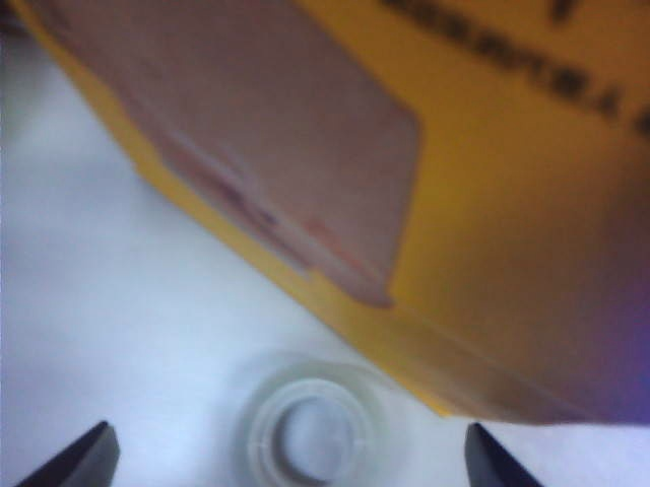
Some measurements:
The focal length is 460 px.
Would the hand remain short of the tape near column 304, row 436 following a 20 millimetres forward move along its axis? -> Yes.
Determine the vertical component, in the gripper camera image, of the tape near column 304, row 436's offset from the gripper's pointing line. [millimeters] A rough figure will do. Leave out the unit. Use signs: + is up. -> -49
